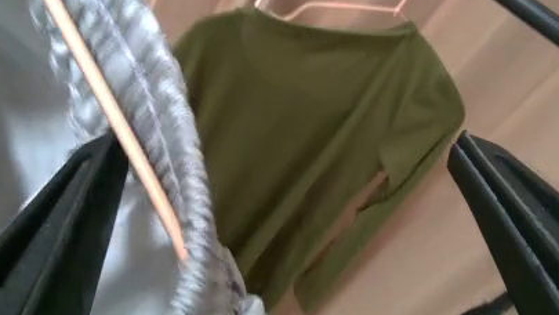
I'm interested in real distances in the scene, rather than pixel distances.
* **the spot at pixel (173, 2) distance from the spot at pixel (472, 290):** 31.2 in
* **the spot at pixel (356, 154) distance from the spot at pixel (333, 125):** 2.1 in
* **the spot at pixel (395, 93) distance from the spot at pixel (395, 49):** 2.2 in
* **which farther the spot at pixel (258, 263) vs the spot at pixel (395, 93):** the spot at pixel (258, 263)
* **the spot at pixel (173, 2) distance from viewpoint:** 33.9 in
* **nearer to lens (the spot at pixel (395, 49) / the spot at pixel (472, 290)):** the spot at pixel (395, 49)
* **the spot at pixel (356, 154) depth (from camera):** 25.2 in
* **the spot at pixel (333, 125) camera range:** 25.4 in
